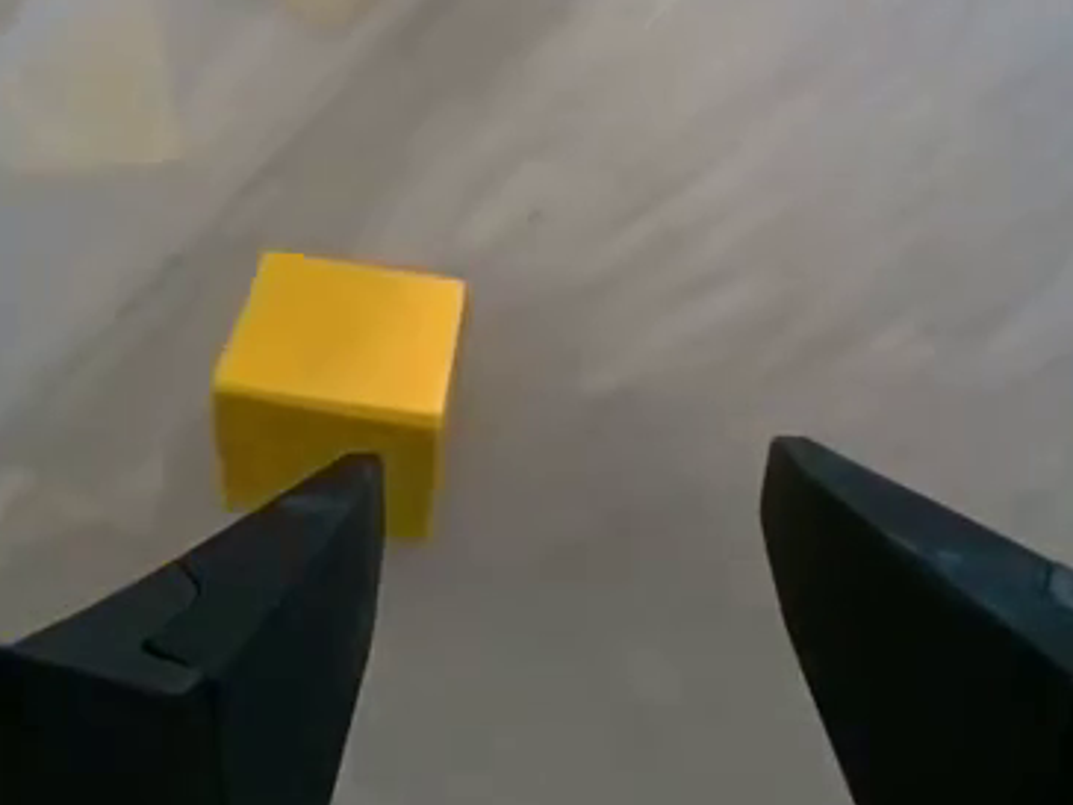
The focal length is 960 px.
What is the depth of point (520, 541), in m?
0.145
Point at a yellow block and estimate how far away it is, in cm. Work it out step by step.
Location: (343, 381)
Edge pixels: (213, 376), (446, 410)
Size in pixels = √((446 - 213)² + (410 - 376)²) = 235 px
Actual size ≈ 2.9 cm
Depth = focal length × actual size / size in pixels = 960 × 2.9 / 235 = 11.8 cm
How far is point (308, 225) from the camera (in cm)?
14.6
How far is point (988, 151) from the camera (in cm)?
14.6
